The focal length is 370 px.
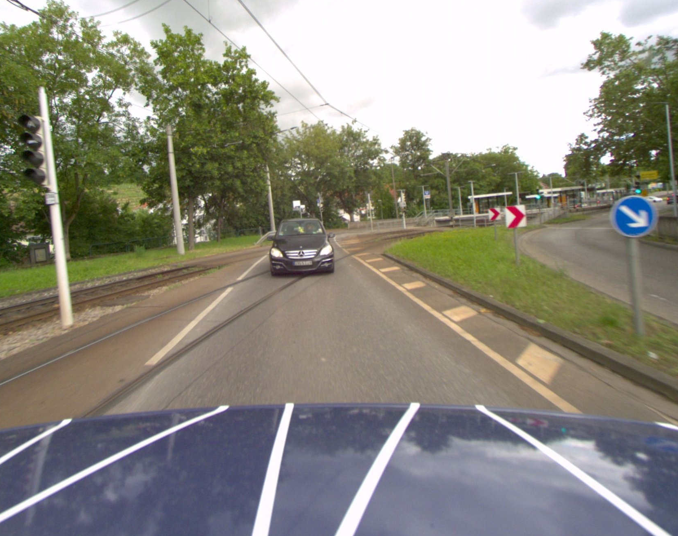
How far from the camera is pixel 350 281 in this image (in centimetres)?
1070

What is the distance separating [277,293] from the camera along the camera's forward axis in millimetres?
8509

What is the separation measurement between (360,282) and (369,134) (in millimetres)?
44877

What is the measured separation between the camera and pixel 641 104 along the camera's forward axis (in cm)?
2769

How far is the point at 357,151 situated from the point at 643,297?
45.2 metres

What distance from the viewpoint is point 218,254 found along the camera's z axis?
62.8ft

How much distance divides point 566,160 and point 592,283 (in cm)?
3169

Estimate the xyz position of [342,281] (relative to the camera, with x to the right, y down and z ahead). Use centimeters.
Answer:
(-1, 35, 1082)

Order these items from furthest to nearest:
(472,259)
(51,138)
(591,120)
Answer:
(591,120)
(51,138)
(472,259)

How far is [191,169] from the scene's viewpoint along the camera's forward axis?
64.5 feet

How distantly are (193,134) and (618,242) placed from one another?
19.1m

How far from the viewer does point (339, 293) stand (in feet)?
29.8

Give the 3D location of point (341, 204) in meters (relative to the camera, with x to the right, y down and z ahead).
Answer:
(-0.13, -9.52, 55.33)

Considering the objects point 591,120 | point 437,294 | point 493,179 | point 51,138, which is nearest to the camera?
point 437,294

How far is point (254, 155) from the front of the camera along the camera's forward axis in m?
24.5

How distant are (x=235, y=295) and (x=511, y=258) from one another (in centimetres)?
912

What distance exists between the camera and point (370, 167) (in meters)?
49.4

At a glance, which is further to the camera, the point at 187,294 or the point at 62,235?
the point at 62,235

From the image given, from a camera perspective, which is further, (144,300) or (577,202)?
(577,202)

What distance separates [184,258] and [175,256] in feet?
3.51

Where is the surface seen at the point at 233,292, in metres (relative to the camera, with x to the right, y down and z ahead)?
(-2.59, 0.58, 8.78)

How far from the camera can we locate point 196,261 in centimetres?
1726
